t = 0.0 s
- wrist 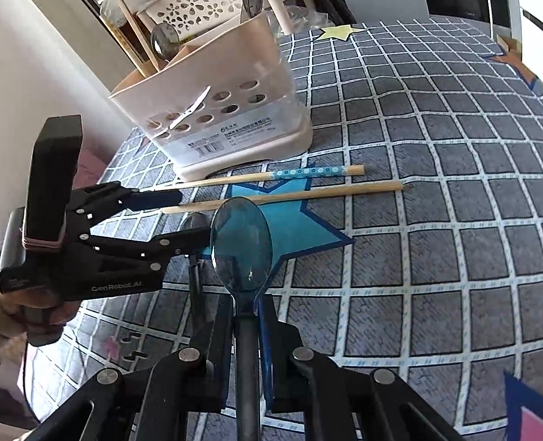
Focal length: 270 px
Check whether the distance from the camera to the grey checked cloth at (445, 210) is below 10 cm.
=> no
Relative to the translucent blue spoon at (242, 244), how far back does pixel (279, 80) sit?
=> ~5.8 cm
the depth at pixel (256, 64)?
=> ~17.3 cm
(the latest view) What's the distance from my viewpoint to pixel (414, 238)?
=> ~15.6 cm
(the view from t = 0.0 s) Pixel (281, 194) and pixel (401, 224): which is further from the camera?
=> pixel (281, 194)
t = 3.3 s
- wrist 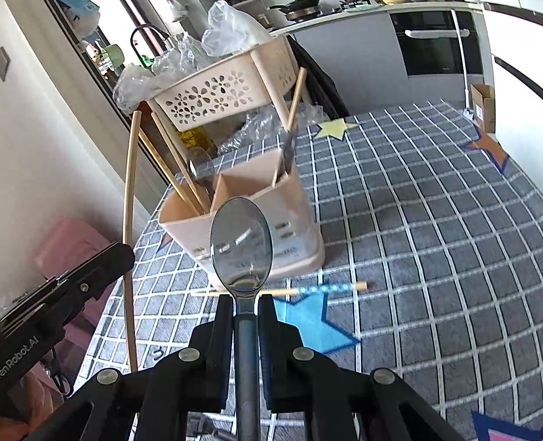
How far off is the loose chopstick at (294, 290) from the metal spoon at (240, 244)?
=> ~18.1 cm
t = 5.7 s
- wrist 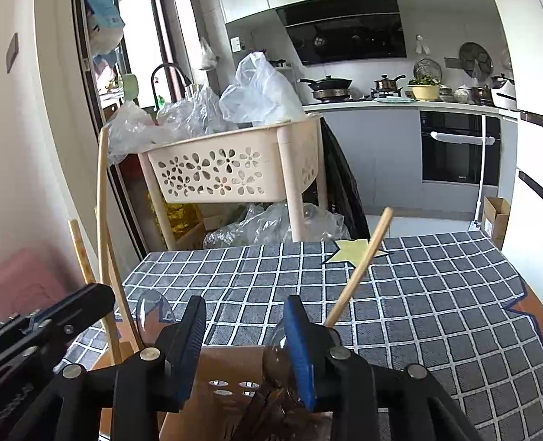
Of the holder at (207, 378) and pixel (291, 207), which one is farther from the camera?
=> pixel (291, 207)
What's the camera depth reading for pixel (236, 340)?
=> ~31.2 cm
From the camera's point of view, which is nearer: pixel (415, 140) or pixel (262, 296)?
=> pixel (262, 296)
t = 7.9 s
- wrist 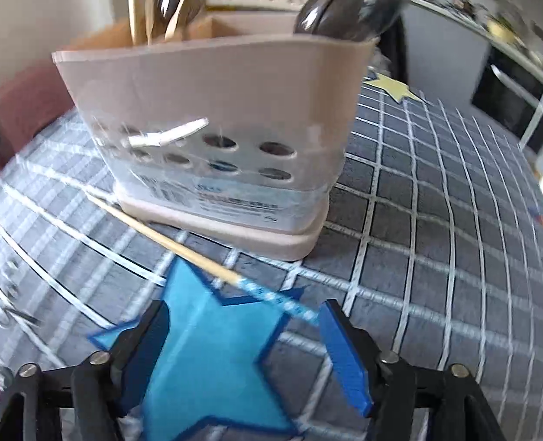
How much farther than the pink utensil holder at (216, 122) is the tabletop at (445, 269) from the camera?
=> ~6.8 cm
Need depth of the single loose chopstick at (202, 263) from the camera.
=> ~16.0 cm
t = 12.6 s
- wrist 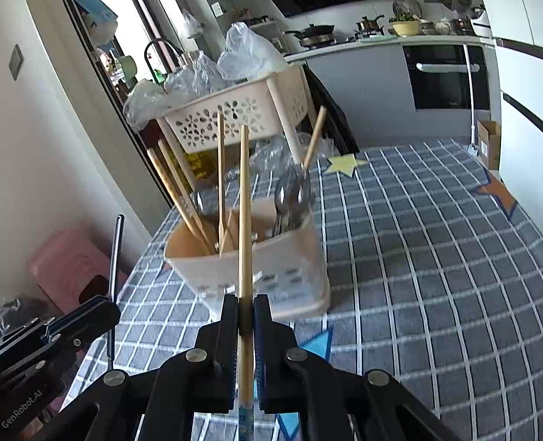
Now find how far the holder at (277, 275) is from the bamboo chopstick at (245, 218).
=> ~12.9 cm
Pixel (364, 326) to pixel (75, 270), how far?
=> ~105.7 cm
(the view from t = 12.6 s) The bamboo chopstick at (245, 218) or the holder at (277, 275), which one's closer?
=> the bamboo chopstick
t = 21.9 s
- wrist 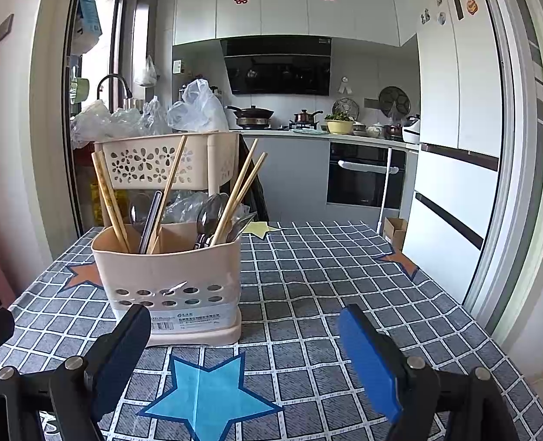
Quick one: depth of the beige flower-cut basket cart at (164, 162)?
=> ~62.9 cm
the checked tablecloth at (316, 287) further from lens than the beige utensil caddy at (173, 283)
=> yes
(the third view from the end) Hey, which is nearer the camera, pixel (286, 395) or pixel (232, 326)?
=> pixel (286, 395)
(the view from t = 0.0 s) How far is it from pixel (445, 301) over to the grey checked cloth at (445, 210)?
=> ~6.5 cm
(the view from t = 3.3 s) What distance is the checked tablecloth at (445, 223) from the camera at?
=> ~28.1 cm
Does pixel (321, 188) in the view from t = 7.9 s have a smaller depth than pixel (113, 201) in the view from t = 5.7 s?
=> yes
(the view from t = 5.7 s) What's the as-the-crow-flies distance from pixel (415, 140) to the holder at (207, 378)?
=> ~169.1 cm
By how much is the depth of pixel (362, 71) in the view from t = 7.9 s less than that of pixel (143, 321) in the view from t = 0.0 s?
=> 11.4 cm
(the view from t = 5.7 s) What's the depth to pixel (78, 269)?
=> ~70.4 cm
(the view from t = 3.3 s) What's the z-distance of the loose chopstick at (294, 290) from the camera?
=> ~29.6 cm
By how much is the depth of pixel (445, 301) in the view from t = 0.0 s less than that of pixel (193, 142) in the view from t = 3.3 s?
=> 79.5 cm
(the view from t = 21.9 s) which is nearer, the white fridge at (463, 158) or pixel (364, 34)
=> the white fridge at (463, 158)
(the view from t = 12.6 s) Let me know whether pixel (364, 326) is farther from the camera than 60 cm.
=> no
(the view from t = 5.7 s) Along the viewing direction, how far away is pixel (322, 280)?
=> ~40.3 cm
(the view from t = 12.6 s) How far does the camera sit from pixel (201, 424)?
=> ~21.5 cm
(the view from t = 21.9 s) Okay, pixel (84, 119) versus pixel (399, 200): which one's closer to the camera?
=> pixel (84, 119)
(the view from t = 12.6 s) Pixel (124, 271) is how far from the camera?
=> ~104.9 cm
